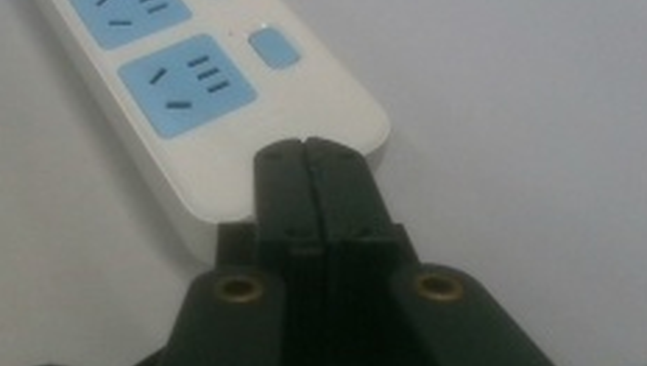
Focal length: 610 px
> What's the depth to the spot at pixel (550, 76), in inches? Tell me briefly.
Roughly 10 in.
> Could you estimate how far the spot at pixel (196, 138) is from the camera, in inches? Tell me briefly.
7 in, roughly.
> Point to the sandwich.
I can't see the sandwich here.
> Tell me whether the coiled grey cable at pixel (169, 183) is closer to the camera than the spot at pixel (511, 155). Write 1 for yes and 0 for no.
I don't see the coiled grey cable anywhere in the frame.
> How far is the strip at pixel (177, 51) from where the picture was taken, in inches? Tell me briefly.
I'd say 8 in.
